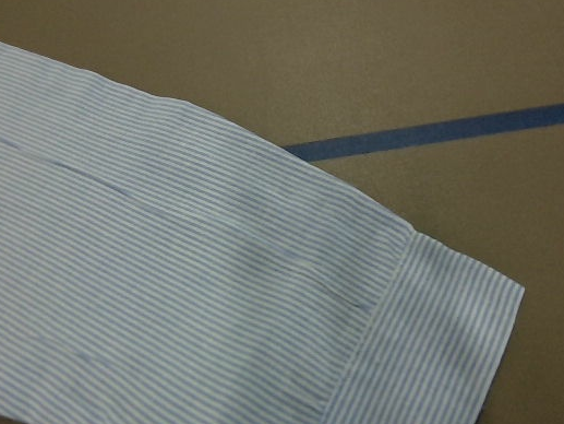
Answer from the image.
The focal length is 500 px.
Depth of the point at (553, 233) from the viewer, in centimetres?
It's 18.5 centimetres away.
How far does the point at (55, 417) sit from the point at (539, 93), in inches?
I get 9.1 inches.
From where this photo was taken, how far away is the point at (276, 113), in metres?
Looks like 0.234 metres.
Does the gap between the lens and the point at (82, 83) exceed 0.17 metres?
yes
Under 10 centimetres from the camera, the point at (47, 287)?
no
